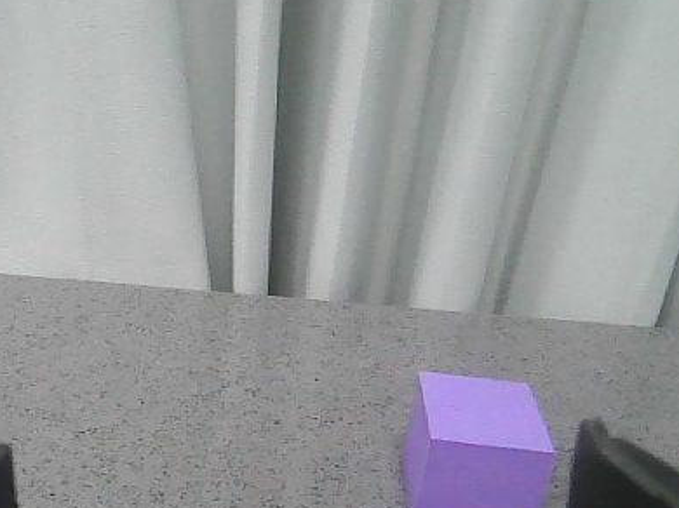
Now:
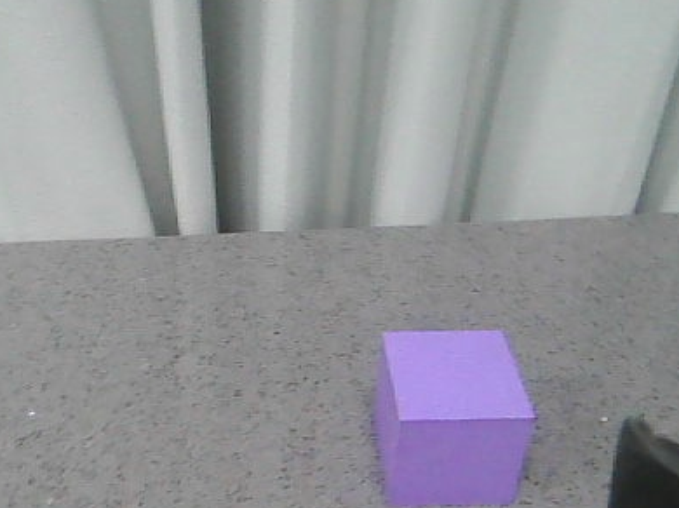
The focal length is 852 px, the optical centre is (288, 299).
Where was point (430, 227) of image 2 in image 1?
[464, 313]
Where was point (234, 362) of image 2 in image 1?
[276, 397]
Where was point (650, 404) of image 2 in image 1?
hidden
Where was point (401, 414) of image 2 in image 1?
[432, 434]
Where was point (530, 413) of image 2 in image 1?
[552, 452]
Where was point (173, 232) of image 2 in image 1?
[227, 289]
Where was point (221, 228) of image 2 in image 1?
[271, 292]
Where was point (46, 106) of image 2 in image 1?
[137, 160]
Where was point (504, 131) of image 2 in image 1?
[539, 237]
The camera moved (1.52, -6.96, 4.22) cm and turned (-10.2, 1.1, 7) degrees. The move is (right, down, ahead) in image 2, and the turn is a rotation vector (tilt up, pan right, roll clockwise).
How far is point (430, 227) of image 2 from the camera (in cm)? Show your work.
In image 1: (464, 313)
Lens distortion: small
With the camera's turn undone = (464, 313) rotated by (10.2, -1.1, -7) degrees = (441, 140)
Disparity in y = 140 - 227 = -87 px
Pixels from centre = 140 - 299 = -159 px
Depth = (focal length · move down - pixels from centre · move ahead) / disparity = (852 · (-6.96) - (-159) · 4.22) / (-87) = (-5929.92 - (-670.98)) / (-87) = -5258.94 / (-87) = 60.4 cm
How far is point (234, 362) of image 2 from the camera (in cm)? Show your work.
In image 1: (276, 397)
Lens distortion: small
With the camera's turn undone = (276, 397) rotated by (10.2, -1.1, -7) degrees = (262, 247)
Disparity in y = 247 - 362 = -115 px
Pixels from centre = 247 - 299 = -52 px
Depth = (focal length · move down - pixels from centre · move ahead) / disparity = (852 · (-6.96) - (-52) · 4.22) / (-115) = (-5929.92 - (-219.44)) / (-115) = -5710.48 / (-115) = 49.7 cm
